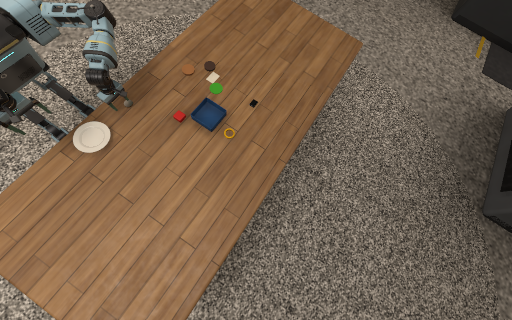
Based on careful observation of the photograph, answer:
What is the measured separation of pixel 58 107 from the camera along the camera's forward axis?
2012 millimetres

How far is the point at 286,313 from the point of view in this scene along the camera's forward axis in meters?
1.720

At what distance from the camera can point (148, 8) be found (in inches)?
98.51

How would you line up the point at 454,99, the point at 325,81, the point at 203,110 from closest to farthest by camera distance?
the point at 203,110, the point at 325,81, the point at 454,99

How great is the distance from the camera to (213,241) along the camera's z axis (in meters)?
1.032

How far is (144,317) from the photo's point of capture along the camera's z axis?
0.908 m

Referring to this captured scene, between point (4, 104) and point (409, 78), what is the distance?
3.395 m

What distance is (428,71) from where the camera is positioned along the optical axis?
2.737m

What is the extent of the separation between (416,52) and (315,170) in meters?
2.183

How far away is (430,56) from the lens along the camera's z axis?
2825 millimetres

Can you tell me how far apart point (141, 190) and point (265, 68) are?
3.260 ft

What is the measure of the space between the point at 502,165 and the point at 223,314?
120.17 inches

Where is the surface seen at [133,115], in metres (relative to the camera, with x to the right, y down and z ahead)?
(-0.650, -0.236, 1.178)

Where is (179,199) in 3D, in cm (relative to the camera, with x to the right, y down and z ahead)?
(-37.0, 19.1, 107.2)

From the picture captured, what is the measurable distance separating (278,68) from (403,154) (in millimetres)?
1746

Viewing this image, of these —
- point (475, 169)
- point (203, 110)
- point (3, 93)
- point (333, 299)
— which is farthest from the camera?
point (475, 169)

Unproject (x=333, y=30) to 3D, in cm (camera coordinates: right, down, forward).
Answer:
(54.6, -91.3, 156.4)

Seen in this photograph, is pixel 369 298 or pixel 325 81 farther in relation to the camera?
pixel 369 298

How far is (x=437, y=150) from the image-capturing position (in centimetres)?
238.0

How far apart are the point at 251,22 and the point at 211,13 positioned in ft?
0.886

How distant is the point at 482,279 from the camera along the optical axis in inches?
78.62

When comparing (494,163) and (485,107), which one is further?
(485,107)

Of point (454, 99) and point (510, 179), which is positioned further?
point (454, 99)
